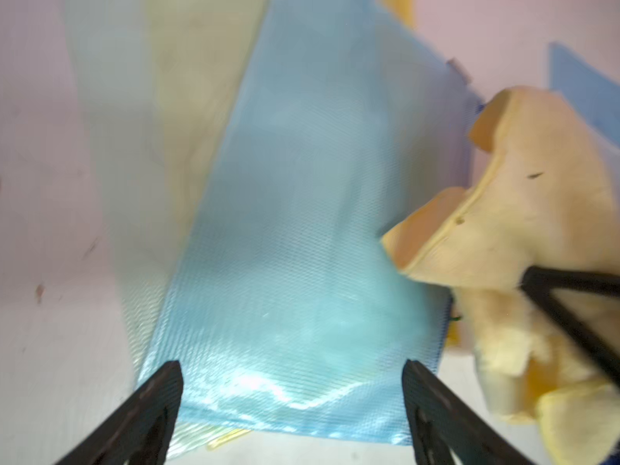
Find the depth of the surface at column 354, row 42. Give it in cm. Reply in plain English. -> Its depth is about 23.8 cm.
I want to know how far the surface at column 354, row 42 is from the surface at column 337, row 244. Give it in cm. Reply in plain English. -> Best guess: 17.3 cm.
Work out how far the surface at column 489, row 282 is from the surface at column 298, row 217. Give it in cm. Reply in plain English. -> Roughly 13.6 cm.
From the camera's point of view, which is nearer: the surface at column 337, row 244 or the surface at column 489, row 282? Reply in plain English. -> It's the surface at column 489, row 282.
